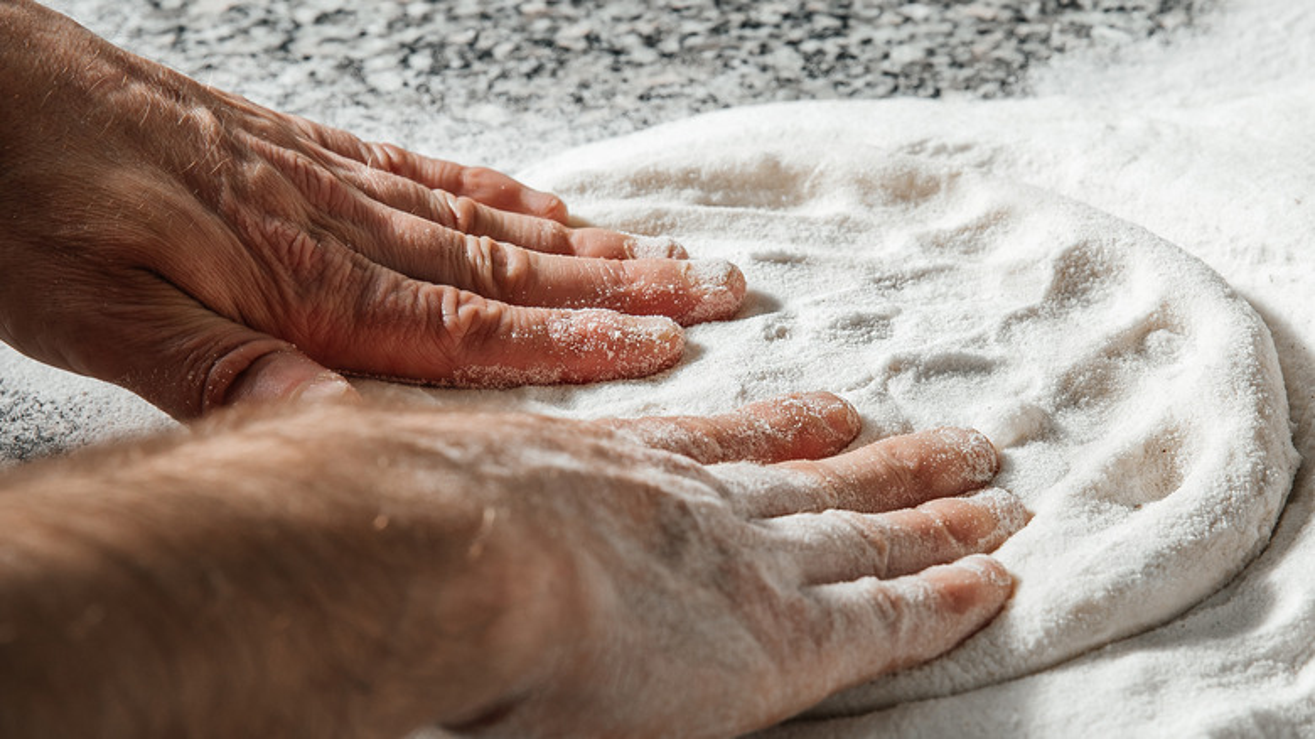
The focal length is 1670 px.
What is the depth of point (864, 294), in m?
0.446
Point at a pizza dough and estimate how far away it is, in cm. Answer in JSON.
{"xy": [970, 351], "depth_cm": 42.0}
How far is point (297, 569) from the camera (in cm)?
27.2
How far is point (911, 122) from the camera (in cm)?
52.6
